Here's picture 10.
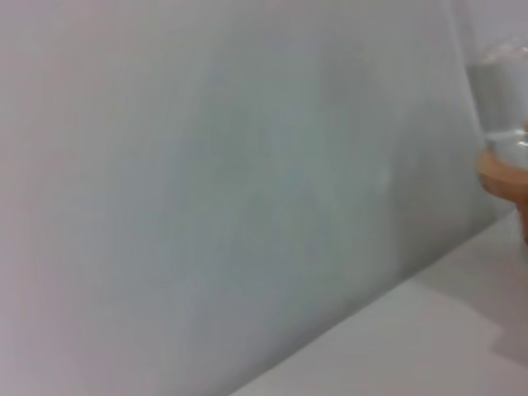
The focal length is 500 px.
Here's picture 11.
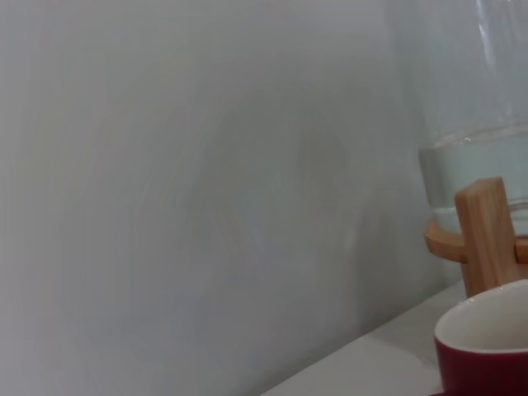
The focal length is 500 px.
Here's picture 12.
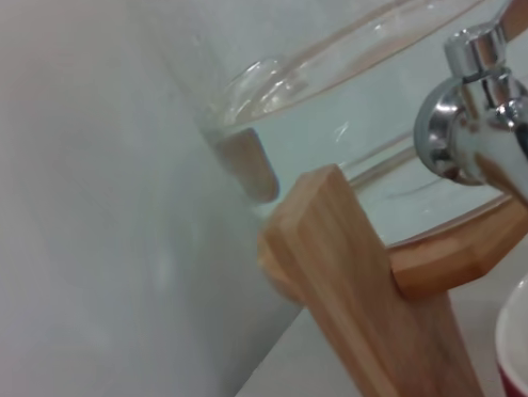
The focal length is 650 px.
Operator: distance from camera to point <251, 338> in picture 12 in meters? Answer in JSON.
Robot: {"answer_m": 0.403}
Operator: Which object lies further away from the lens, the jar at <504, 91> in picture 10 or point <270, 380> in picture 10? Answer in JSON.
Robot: {"answer": "point <270, 380> in picture 10"}
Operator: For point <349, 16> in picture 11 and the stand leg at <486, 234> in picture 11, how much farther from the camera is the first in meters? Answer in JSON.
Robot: {"answer_m": 0.183}
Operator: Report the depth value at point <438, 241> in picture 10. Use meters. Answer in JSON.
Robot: {"answer_m": 0.440}
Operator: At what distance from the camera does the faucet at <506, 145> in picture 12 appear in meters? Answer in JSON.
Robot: {"answer_m": 0.164}
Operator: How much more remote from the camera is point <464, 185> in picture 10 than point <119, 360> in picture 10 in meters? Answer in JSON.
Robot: {"answer_m": 0.128}
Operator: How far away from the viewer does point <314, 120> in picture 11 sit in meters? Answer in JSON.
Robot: {"answer_m": 0.437}
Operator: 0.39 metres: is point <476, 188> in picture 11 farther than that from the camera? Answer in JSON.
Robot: {"answer": false}
